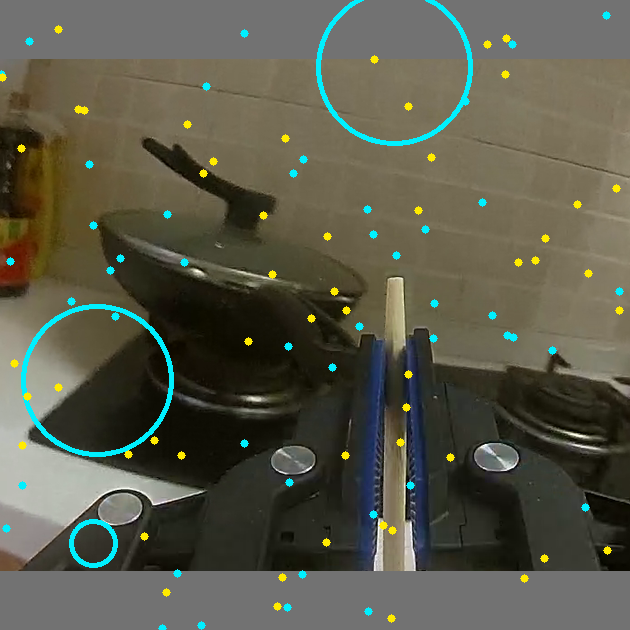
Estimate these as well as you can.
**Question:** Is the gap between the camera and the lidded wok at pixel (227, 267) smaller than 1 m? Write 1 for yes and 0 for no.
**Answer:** 1

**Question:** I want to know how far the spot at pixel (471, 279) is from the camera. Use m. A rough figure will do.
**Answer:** Around 0.89 m.

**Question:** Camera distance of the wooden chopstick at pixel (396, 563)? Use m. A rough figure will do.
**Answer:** Around 0.13 m.

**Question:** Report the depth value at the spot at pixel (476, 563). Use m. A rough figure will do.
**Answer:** Around 0.07 m.

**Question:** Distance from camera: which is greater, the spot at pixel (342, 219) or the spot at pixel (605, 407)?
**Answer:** The spot at pixel (342, 219).

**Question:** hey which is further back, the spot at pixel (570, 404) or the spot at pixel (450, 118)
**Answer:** The spot at pixel (450, 118).

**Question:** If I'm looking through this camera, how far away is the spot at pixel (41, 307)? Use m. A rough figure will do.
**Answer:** Around 0.74 m.

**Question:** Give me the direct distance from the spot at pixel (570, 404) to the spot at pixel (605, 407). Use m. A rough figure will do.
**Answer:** Around 0.05 m.

